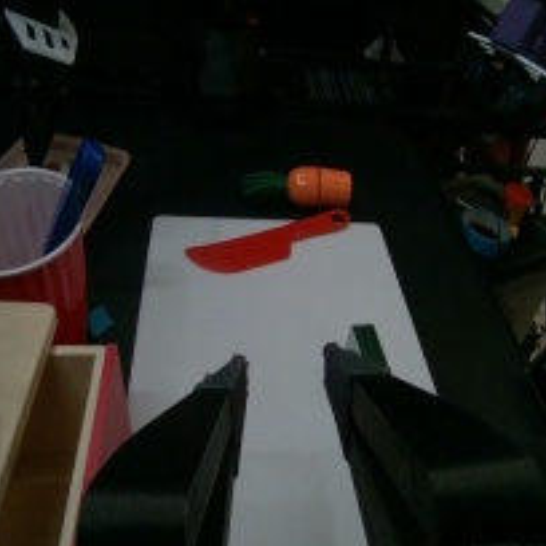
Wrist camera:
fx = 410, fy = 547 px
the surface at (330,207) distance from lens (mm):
514
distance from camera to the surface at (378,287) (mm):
438
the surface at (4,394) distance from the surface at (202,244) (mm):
259
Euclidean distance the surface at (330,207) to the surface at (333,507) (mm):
291
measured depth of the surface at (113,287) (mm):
398
